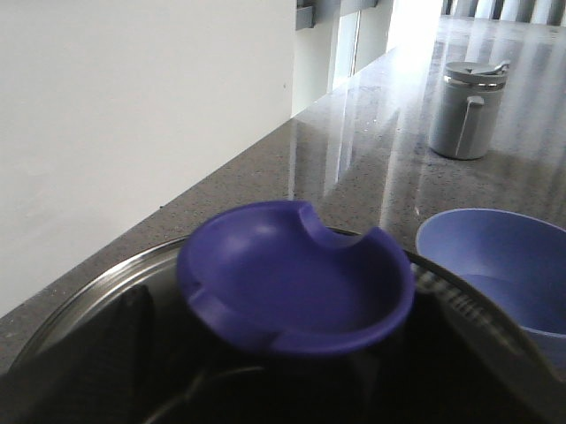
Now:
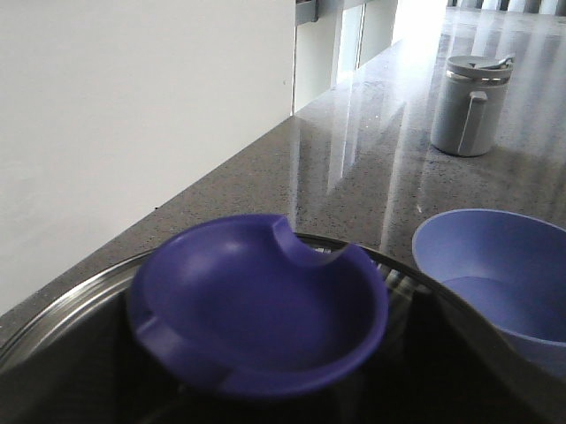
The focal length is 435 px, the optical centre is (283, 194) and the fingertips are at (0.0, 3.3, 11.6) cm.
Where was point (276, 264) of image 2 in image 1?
[304, 246]
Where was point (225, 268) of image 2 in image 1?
[258, 248]
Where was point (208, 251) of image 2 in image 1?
[241, 233]
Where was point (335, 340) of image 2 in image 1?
[365, 311]
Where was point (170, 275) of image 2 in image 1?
[210, 253]
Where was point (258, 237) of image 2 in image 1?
[286, 221]
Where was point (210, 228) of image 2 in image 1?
[240, 212]
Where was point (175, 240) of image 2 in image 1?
[211, 223]
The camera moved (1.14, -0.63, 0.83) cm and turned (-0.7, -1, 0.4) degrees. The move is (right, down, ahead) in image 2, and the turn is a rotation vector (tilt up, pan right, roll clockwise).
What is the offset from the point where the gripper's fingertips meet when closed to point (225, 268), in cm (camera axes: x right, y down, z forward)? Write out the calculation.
In image 1: (258, 248)
Lens distortion: small
With the camera's turn undone = (258, 248) rotated by (0.7, 1, -0.4) degrees = (266, 243)
Shift in x = 266 − 225 = 41 px
Pixels from centre = 266 − 283 = -17 px
Depth = (focal length × move right − pixels from centre × move ahead) / shift = (435 × 1.14 − (-17) × 0.83) / 41 = (495.9 − (-14.11)) / 41 = 510.01 / 41 = 12.4 cm
Right of the camera = (x − centre x) × depth / focal length = (225 − 283) × 12.4 / 435 = -1.7 cm
Down from the camera = (y − centre y) × depth / focal length = (268 − 194) × 12.4 / 435 = 2.1 cm
From the fingertips = (right, down, depth) − fingertips = (-1.7, 2.1, 12.4) − (0.0, 3.3, 11.6) = (-1.7, -1.2, 0.8) cm
Would closing now pinch that exact spot? maybe
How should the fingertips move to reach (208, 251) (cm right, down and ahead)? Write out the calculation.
In image 1: (241, 233)
Lens distortion: small
With the camera's turn undone = (241, 233) rotated by (0.7, 1, -0.4) degrees = (249, 228)
Shift in x = 249 − 208 = 41 px
Pixels from centre = 249 − 283 = -34 px
Depth = (focal length × move right − pixels from centre × move ahead) / shift = (435 × 1.14 − (-34) × 0.83) / 41 = (495.9 − (-28.22)) / 41 = 524.12 / 41 = 12.8 cm
Right of the camera = (x − centre x) × depth / focal length = (208 − 283) × 12.8 / 435 = -2.2 cm
Down from the camera = (y − centre y) × depth / focal length = (251 − 194) × 12.8 / 435 = 1.7 cm
From the fingertips = (right, down, depth) − fingertips = (-2.2, 1.7, 12.8) − (0.0, 3.3, 11.6) = (-2.2, -1.6, 1.2) cm
Would closing now pinch that exact spot? no
